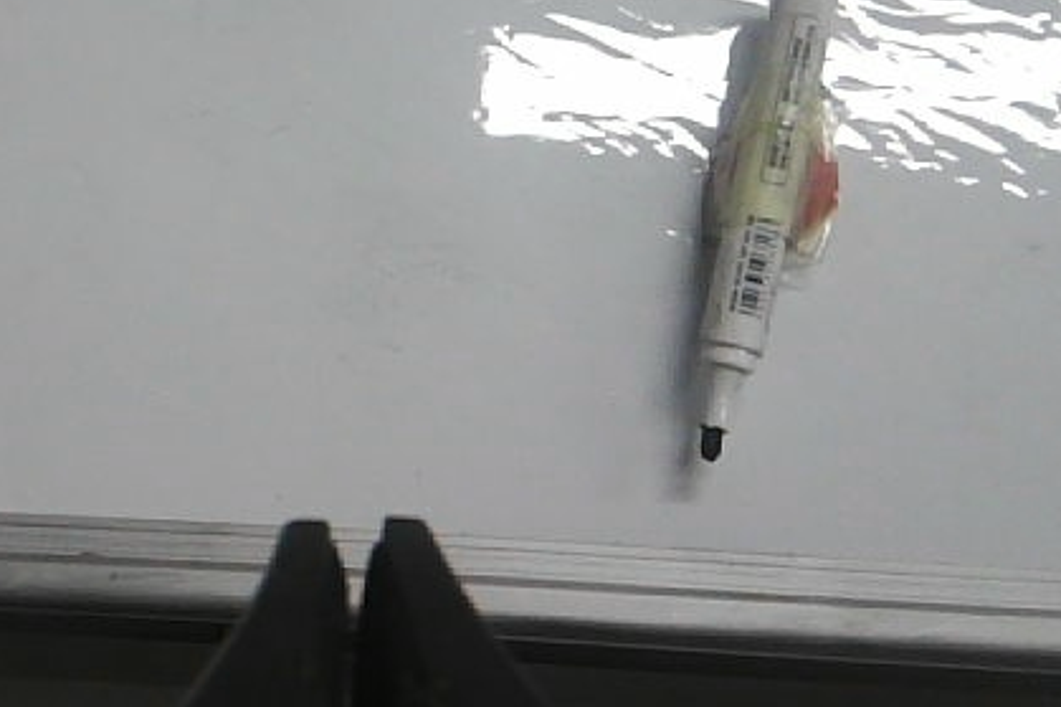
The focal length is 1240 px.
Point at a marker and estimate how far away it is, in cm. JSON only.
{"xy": [771, 165], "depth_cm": 29.4}
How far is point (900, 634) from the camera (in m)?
0.281
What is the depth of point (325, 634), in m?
0.091
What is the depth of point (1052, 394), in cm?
30.3
